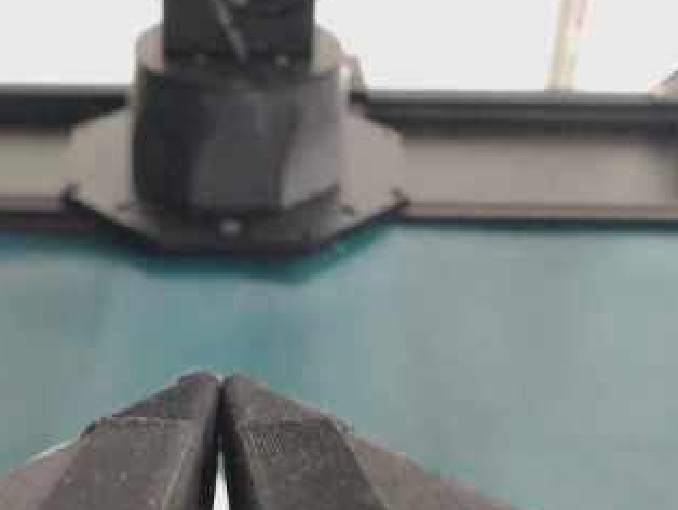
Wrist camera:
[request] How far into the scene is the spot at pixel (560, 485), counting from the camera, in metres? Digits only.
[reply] 0.581
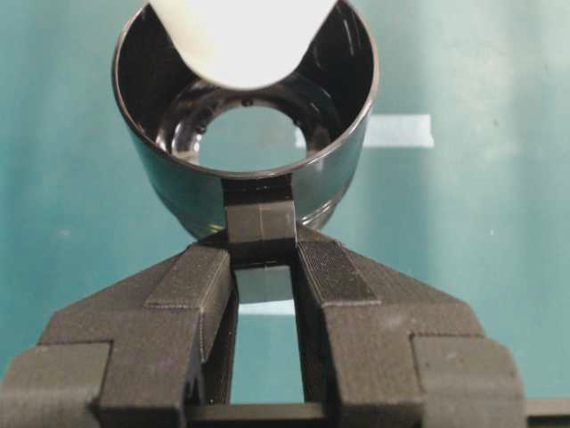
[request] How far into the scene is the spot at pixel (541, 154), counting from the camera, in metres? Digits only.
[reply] 0.293
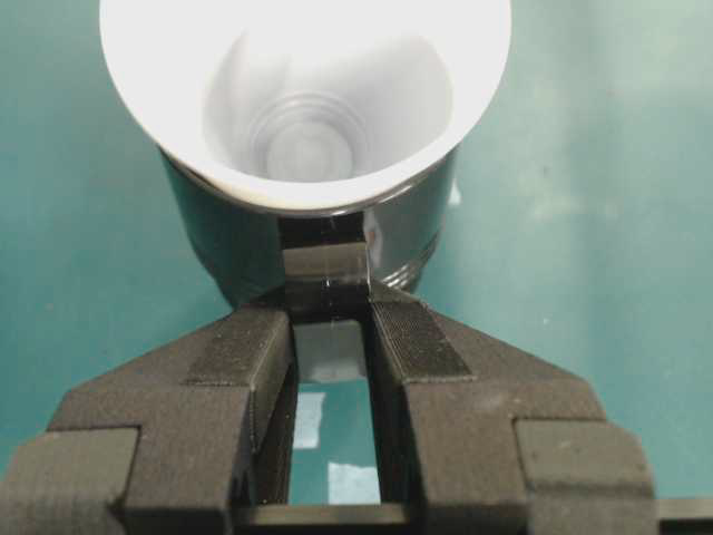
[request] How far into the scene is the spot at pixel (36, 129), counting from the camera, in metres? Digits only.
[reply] 0.283
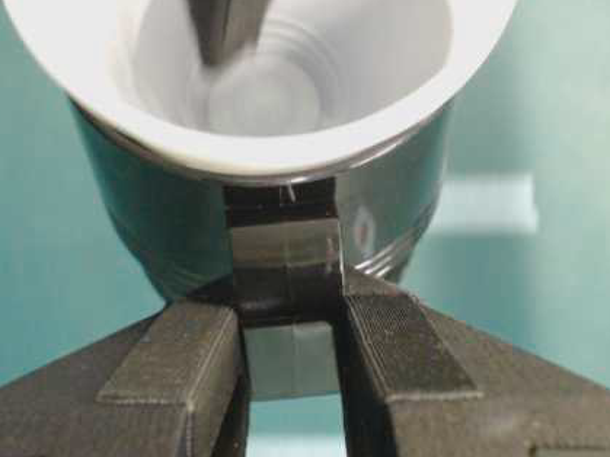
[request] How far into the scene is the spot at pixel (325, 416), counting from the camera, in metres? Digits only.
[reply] 0.288
